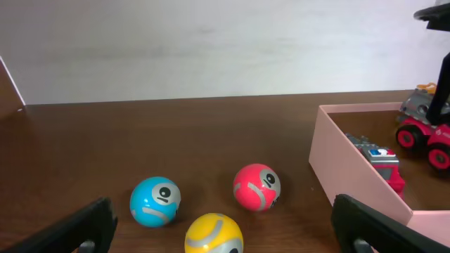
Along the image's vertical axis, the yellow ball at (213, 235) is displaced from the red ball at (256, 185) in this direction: down.
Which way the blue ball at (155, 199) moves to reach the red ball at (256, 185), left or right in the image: right.
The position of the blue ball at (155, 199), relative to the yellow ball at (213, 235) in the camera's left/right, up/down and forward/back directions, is 6.6 cm left, 1.9 cm up and 4.2 cm forward.
